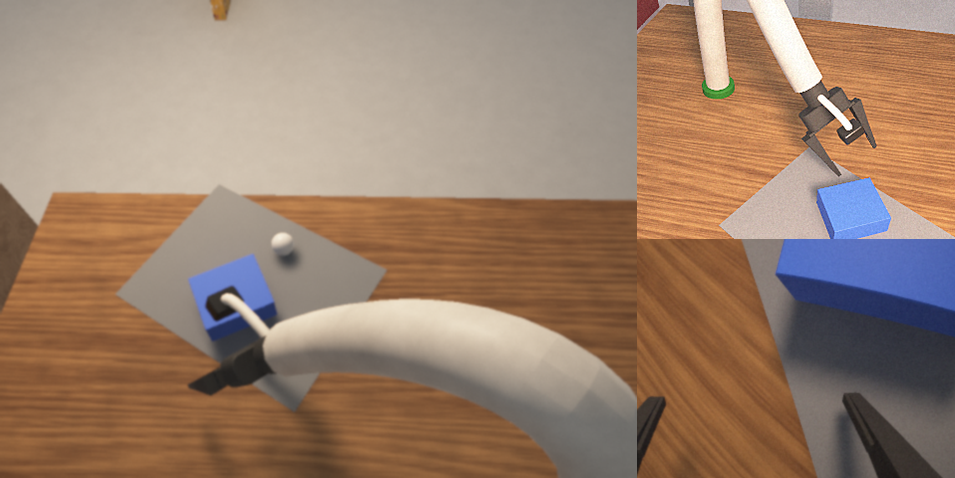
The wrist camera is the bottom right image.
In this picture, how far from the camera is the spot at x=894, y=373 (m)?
0.140 m
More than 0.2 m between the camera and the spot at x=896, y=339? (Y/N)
N
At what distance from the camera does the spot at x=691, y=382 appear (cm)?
16.8 cm
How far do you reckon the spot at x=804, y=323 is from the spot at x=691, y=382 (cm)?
9.1 cm
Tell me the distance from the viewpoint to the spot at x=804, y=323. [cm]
15.1 cm
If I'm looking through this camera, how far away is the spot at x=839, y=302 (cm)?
13.1 cm
